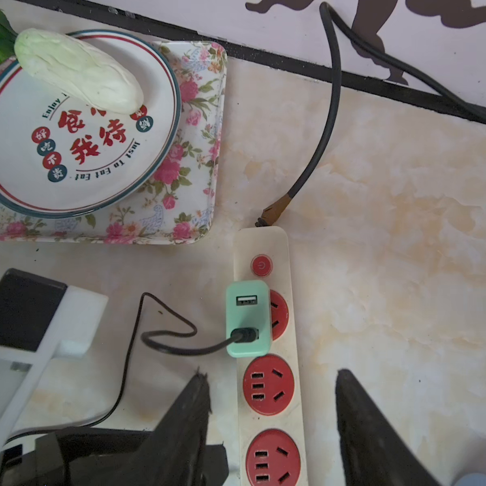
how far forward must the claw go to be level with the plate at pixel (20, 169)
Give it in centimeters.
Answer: 19.9 centimeters
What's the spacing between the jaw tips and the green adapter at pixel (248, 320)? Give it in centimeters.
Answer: 6.7 centimeters
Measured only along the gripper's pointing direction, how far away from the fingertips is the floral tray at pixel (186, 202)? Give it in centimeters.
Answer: 18.8 centimeters
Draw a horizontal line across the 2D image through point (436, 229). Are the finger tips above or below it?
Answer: below
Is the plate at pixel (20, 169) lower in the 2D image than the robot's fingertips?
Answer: no
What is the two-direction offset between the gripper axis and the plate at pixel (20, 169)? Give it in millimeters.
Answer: left: 247 millimeters, up: 21 millimeters
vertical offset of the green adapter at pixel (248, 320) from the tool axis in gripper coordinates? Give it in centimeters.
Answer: down: 2.6 centimeters
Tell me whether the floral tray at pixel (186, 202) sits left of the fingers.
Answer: yes
